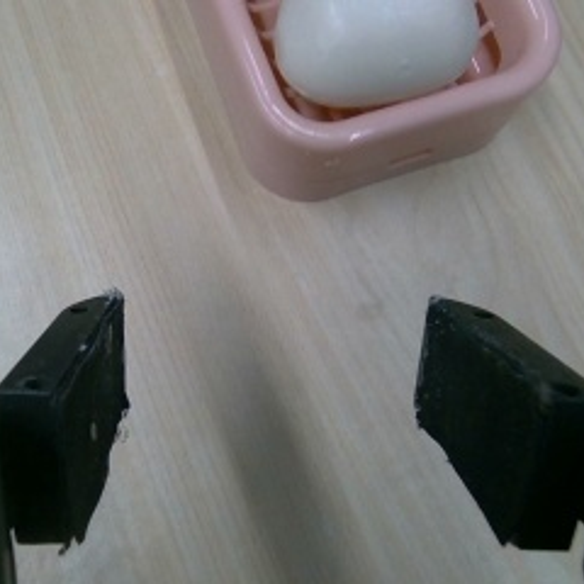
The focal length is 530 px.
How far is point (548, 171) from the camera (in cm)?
16.4
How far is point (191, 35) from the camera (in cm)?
17.2
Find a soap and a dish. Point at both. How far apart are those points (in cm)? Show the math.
Soap: pixel (380, 45), depth ~ 12.4 cm
Dish: pixel (388, 137), depth ~ 13.5 cm
Gap across the image ~ 1.9 cm
Depth gap = 13.5 - 12.4 = 1.1 cm
Total distance = sqrt(gap across the image**2 + depth gap**2) = sqrt(1.9**2 + 1.1**2) = 2.2 cm
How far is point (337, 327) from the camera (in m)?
0.155
